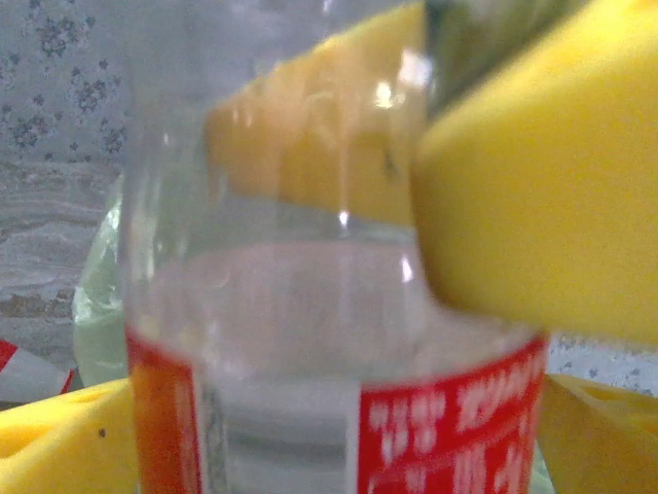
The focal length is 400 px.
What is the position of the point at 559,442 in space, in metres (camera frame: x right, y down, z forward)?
(0.046, 0.040, 0.082)

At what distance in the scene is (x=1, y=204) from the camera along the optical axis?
1.457 ft

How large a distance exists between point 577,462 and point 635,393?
1.8 centimetres

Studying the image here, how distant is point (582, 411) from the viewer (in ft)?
0.243

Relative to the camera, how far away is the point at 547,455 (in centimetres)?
8.7

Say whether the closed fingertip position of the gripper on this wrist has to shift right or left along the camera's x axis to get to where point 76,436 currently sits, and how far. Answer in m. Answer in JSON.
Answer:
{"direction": "left", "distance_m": 0.045}

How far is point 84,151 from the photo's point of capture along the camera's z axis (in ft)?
1.894

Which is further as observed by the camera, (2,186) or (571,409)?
(2,186)

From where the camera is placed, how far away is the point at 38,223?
0.456m

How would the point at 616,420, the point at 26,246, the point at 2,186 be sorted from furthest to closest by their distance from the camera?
the point at 2,186 > the point at 26,246 > the point at 616,420

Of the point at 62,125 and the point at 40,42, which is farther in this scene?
the point at 62,125

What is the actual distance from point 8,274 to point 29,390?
14.1cm

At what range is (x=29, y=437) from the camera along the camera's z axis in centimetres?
7.0

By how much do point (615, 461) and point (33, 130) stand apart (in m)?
0.637

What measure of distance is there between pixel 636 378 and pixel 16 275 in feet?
2.574

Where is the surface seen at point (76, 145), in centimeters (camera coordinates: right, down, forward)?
(-36.2, -14.3, 56.1)

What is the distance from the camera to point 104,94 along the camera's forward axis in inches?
20.95

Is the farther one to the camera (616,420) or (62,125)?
(62,125)

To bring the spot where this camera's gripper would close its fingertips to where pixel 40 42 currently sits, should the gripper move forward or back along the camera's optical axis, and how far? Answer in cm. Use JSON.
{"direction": "forward", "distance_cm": 34.4}

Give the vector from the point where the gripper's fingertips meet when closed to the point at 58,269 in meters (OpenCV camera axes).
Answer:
(-0.300, -0.012, 0.339)

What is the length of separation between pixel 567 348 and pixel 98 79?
30.40 inches

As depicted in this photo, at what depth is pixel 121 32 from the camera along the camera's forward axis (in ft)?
1.597

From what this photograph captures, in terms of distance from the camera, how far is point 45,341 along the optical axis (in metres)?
0.373

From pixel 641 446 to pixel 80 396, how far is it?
100 millimetres

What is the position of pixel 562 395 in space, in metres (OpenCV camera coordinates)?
(0.046, 0.030, 0.080)

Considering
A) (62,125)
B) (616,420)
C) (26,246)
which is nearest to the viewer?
(616,420)

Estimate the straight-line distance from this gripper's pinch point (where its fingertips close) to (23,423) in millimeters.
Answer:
61
